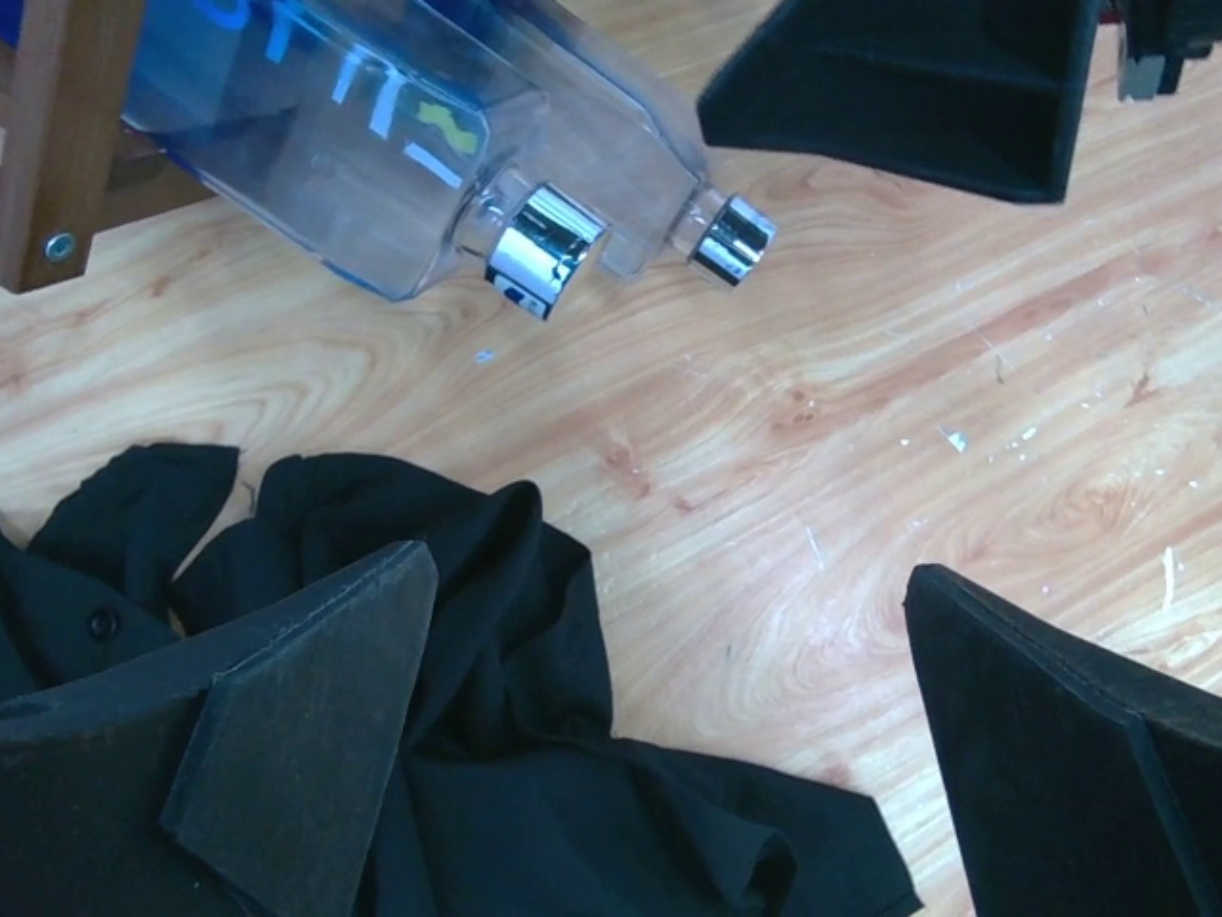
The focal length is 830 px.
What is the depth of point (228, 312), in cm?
34.7
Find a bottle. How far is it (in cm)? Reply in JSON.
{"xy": [438, 134], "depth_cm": 20.2}
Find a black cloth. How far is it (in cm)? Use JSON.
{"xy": [550, 820], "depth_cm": 27.7}
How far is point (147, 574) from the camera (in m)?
0.302
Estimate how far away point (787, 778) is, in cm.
36.3
